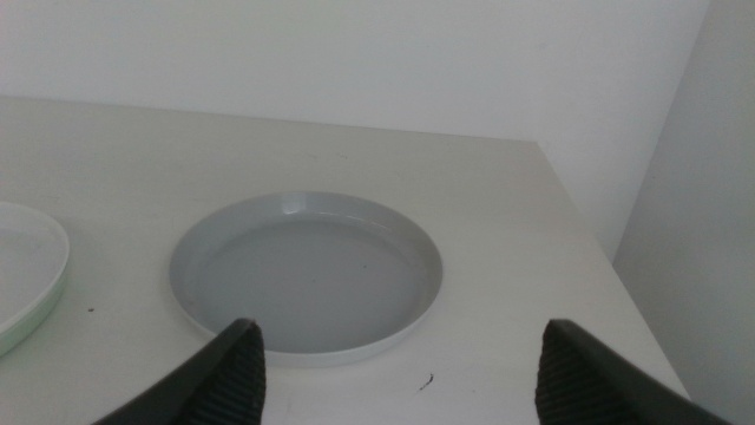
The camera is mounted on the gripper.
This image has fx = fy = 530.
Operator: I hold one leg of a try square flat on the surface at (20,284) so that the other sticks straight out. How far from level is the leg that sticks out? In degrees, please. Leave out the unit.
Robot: 90
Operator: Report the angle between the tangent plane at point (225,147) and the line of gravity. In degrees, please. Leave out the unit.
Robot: 90
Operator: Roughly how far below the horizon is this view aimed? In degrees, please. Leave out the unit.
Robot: 31
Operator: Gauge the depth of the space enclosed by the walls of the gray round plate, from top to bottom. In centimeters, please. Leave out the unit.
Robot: 1.7
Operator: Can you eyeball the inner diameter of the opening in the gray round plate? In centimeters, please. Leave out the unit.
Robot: 18.1
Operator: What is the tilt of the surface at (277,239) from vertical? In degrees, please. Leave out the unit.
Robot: 90
